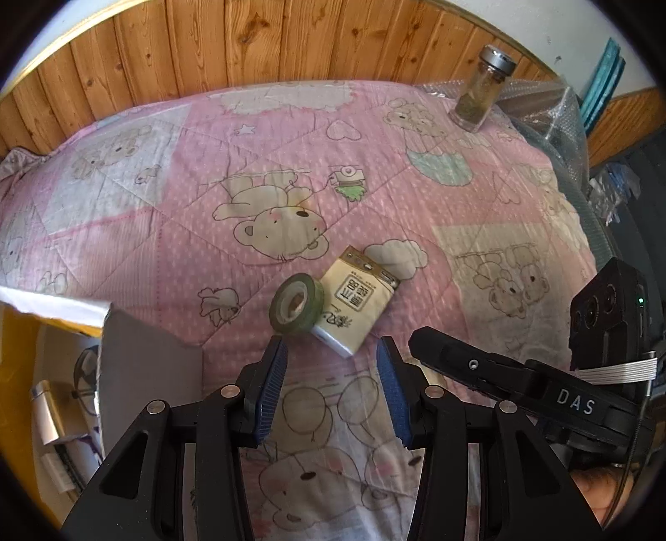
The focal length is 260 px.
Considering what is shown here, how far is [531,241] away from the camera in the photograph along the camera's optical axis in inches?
11.36

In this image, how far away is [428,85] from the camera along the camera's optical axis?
1.358ft

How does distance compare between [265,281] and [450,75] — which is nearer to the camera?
[265,281]

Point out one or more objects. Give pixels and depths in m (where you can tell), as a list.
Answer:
- tape roll (296, 303): 0.185 m
- quilt (175, 250): 0.207 m
- cream tissue pack (354, 308): 0.185 m
- jar (479, 92): 0.315 m
- panelling (250, 46)
- box (150, 366): 0.095 m

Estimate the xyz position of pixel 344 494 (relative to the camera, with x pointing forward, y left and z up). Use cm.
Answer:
(14.8, -1.1, -17.2)

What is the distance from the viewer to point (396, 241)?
0.806ft

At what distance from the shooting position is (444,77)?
395 mm

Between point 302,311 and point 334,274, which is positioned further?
point 334,274

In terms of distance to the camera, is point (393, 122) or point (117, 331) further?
point (393, 122)

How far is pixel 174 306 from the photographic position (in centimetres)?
18.8

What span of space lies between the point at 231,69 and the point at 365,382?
48.9cm

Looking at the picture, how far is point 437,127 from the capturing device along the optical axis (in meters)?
0.358

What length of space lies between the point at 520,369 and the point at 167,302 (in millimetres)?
245

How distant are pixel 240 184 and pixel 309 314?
0.537 ft

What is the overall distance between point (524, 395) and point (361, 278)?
142 millimetres

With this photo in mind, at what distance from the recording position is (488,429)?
0.058 metres

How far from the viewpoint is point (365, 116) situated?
331 millimetres

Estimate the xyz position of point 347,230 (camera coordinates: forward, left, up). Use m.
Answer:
(0.242, -0.017, 0.043)
